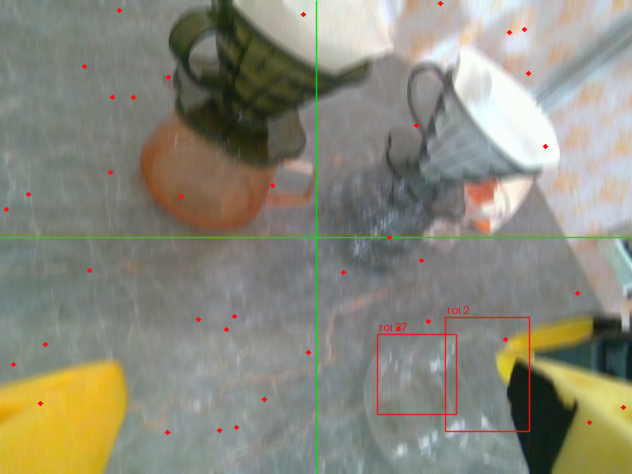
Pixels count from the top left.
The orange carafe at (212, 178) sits 32.7 centimetres from the camera.
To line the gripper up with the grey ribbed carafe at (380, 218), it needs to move 5.6 centimetres to the right.
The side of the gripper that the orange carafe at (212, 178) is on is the left.
